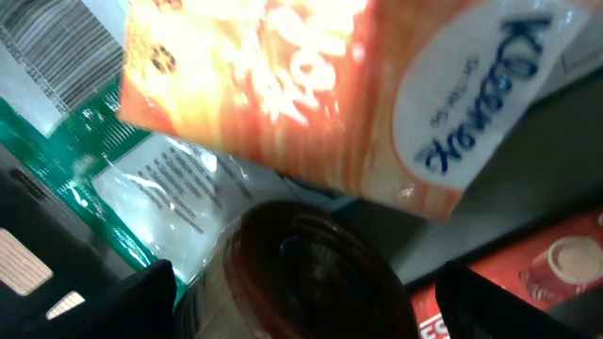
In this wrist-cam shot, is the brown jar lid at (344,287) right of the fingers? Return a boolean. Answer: true
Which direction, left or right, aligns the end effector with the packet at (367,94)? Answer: right
